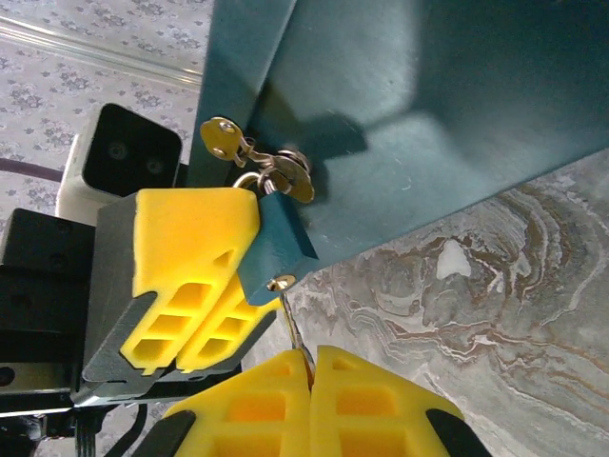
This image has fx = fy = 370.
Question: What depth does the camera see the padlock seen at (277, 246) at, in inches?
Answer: About 4.0 in

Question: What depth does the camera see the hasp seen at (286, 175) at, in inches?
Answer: About 4.4 in

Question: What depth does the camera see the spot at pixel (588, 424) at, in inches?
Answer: About 4.1 in

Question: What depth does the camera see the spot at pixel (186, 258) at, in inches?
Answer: About 3.9 in

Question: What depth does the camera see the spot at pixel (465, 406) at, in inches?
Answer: About 5.7 in

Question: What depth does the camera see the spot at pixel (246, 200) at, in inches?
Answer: About 4.2 in

